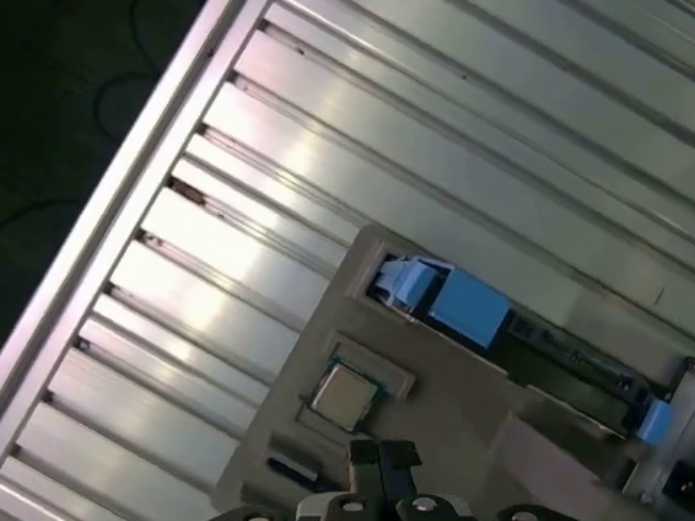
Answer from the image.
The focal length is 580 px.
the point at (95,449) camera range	0.37m
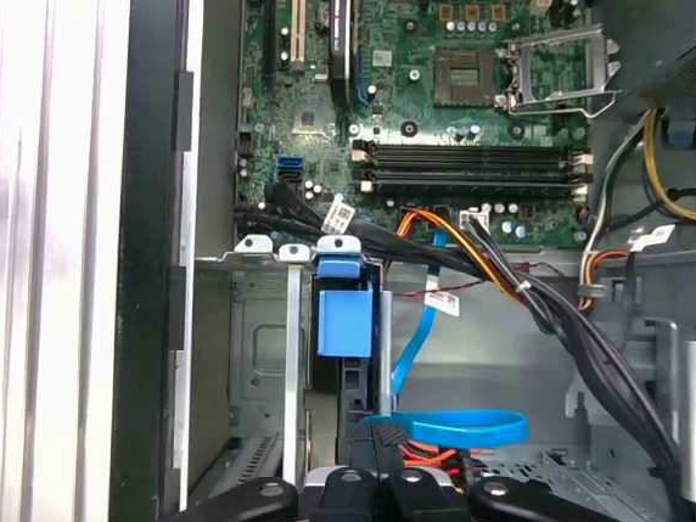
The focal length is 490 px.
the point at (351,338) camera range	0.19m
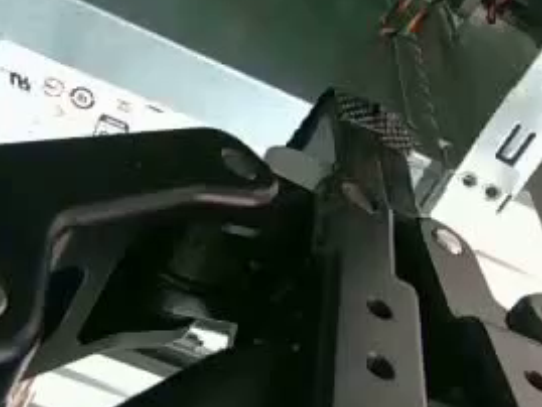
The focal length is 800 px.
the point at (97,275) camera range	0.10m
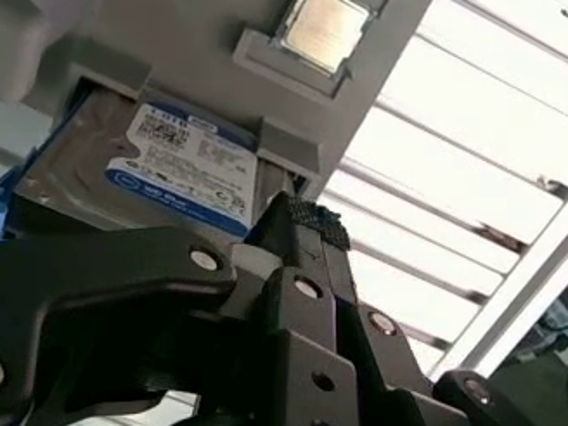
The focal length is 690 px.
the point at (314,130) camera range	0.37m
